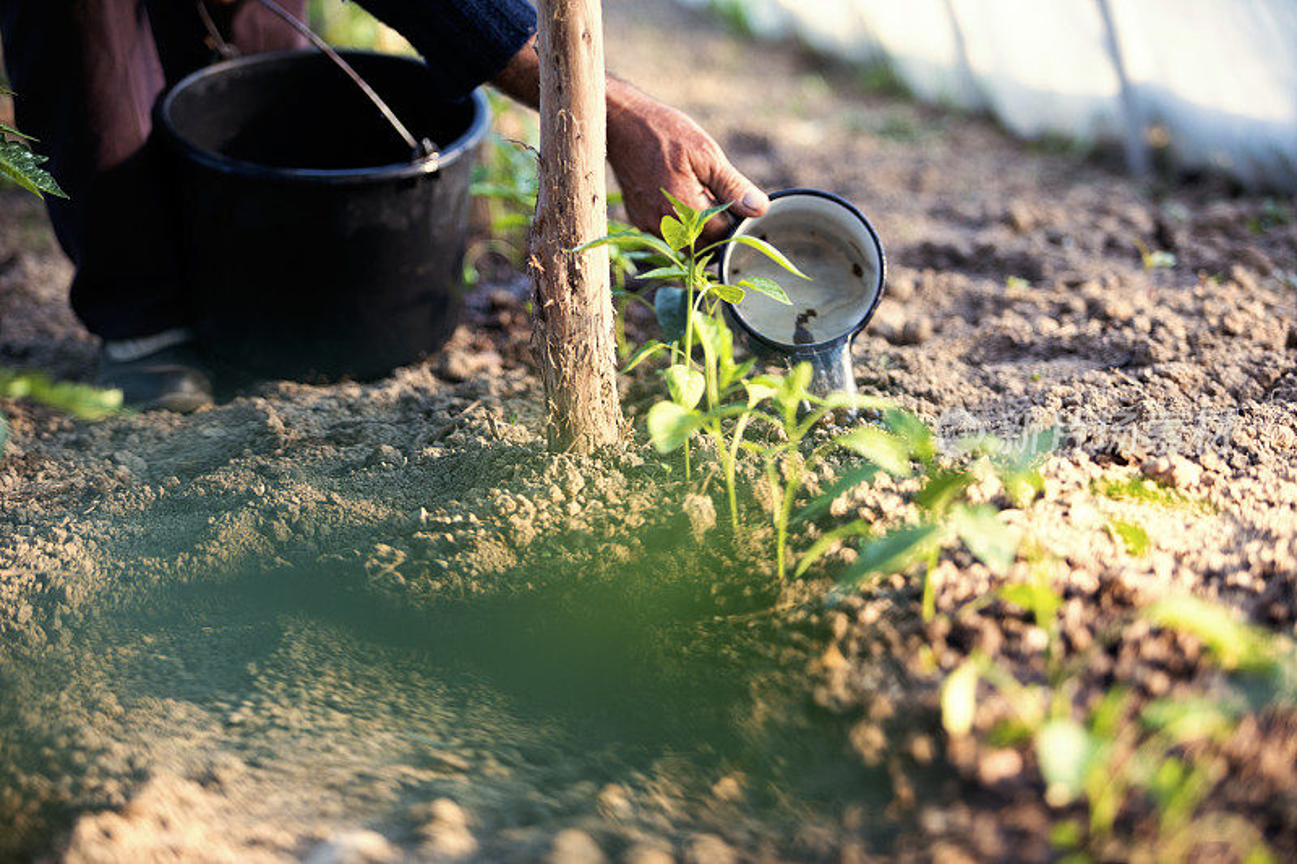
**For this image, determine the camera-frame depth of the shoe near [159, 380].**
1.251 metres.

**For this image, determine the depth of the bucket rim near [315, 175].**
1.152 metres.

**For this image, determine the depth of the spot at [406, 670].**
0.961 metres.

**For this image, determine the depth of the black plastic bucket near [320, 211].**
1.179 metres.

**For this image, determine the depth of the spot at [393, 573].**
1.014 metres.

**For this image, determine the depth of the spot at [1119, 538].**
0.963 metres.

